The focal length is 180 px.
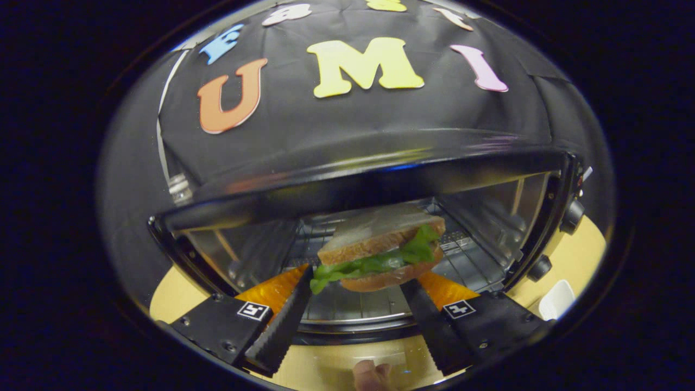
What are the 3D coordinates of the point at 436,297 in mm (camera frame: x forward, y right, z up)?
(83, 55, -70)

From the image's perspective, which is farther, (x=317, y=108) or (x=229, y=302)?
(x=317, y=108)

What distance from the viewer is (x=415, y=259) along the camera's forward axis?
0.094m

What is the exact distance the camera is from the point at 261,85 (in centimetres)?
37.0

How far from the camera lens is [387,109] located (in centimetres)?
42.4

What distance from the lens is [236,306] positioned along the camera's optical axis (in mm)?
62

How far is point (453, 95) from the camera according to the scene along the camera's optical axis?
15.06 inches

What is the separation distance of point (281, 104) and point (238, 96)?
0.167 m

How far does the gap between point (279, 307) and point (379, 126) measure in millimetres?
493

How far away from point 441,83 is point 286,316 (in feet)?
2.157

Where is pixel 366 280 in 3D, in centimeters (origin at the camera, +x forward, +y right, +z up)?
(9.7, 1.1, -5.7)

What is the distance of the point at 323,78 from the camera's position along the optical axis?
384 mm

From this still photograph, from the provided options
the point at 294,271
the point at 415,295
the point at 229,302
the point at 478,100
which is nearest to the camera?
the point at 229,302

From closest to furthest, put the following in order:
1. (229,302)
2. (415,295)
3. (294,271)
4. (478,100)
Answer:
(229,302), (415,295), (294,271), (478,100)

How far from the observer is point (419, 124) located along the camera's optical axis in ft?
1.429

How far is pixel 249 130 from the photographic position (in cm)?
41.3

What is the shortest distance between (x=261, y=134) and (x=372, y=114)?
0.324 metres

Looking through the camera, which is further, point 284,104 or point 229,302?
point 284,104

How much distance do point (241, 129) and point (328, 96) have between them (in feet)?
0.906

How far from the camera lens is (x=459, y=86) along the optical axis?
1.187 feet

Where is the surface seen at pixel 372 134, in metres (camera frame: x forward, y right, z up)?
(0.438, 0.063, 0.197)

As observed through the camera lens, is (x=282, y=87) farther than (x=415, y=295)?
Yes
